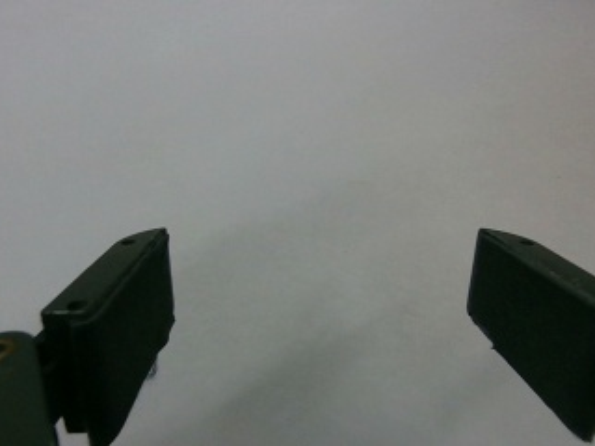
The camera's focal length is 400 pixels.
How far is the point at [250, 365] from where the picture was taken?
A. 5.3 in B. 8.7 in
A.
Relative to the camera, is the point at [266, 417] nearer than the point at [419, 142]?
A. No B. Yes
B.
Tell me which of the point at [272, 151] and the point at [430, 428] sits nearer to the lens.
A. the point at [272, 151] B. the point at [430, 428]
B.
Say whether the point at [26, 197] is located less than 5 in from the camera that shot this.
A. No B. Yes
A.
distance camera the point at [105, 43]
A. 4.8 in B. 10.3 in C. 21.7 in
B.
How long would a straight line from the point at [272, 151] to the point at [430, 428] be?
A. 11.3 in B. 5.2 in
B.
